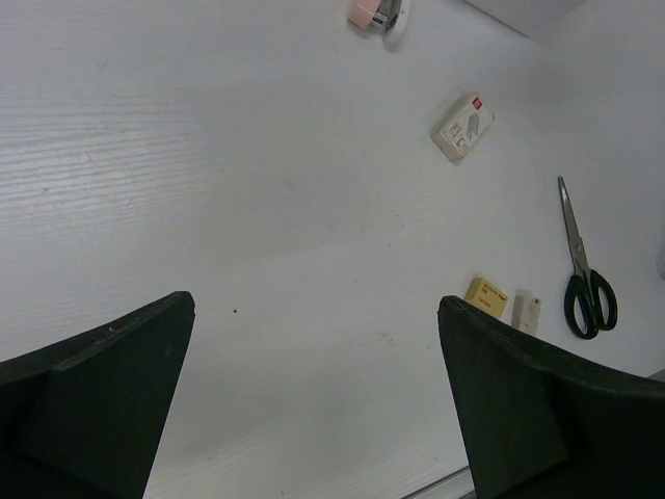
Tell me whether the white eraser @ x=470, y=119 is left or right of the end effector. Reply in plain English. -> Right!
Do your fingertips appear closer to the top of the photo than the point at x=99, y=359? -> Yes.
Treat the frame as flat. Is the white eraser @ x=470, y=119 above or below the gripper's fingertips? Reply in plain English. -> In the frame, the white eraser @ x=470, y=119 is above the gripper's fingertips.
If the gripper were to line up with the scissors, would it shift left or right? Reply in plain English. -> Right, as far as I can tell.
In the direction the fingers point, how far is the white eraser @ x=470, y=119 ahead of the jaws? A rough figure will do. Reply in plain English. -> Roughly 0.22 metres ahead of the tips.
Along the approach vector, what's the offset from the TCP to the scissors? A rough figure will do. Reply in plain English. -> About 0.14 metres along the axis.
